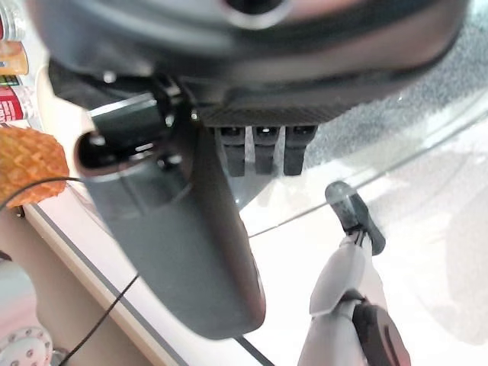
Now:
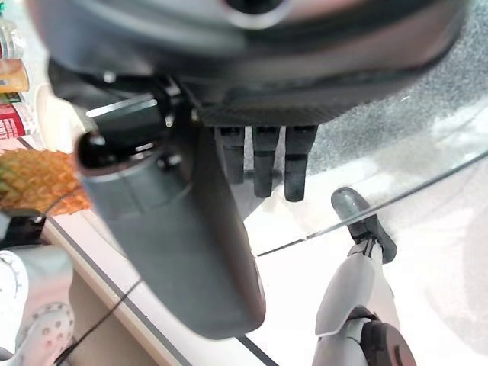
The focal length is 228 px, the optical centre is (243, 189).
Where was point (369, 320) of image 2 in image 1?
[360, 302]
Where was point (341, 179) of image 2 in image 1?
[336, 173]
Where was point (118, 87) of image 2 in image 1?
on the gripper
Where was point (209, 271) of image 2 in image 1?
on the gripper
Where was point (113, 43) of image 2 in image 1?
on the gripper
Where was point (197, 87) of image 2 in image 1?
on the gripper
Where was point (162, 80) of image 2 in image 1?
on the gripper
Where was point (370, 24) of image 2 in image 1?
on the gripper
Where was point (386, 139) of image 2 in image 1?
[377, 134]
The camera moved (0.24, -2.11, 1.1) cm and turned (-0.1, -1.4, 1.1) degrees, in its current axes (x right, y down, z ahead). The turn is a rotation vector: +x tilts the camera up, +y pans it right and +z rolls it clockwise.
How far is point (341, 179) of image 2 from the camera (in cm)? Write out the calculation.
Match in image 1: (336, 173)
Lens distortion: small
With the camera's turn undone = (336, 173) rotated by (0.1, 1.4, -1.1) degrees = (342, 171)
Parallax in y = 171 - 179 = -8 px, too small to triangulate
Estimated depth ≈ 55.3 cm
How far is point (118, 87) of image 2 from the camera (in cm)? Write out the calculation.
Match in image 1: it moves with the camera, so can't triangulate
Estimated depth ≈ 4.7 cm
